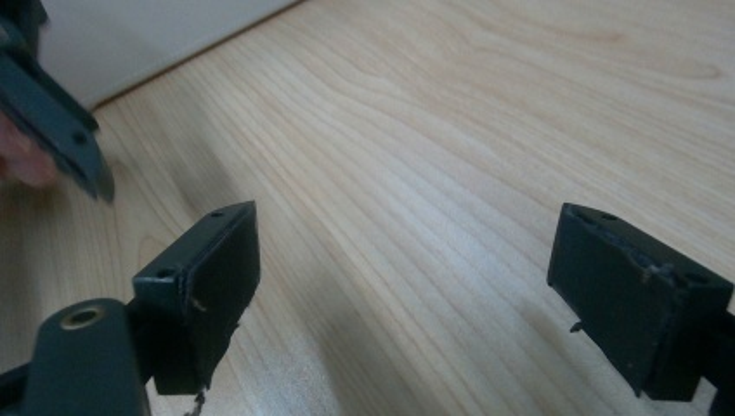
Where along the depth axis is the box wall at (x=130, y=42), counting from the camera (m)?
It's roughly 0.208 m from the lens.
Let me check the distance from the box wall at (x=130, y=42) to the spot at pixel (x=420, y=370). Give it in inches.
Around 8.9 in, point to point.
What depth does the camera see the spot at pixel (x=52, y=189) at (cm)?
Somewhere near 18.2 cm.
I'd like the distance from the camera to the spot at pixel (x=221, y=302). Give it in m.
I'd estimate 0.076 m.
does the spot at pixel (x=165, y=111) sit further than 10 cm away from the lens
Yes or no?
Yes.
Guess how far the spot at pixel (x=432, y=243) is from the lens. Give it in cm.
About 13.1 cm.
